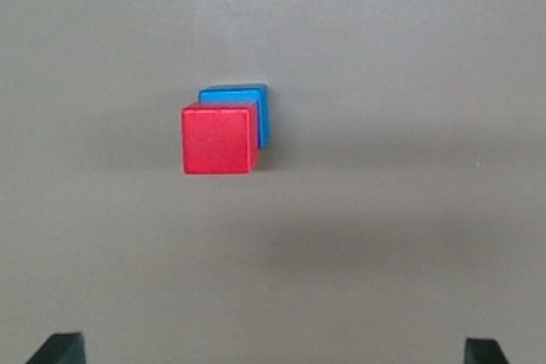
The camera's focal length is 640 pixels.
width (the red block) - 52 millimetres
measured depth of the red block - 460 millimetres
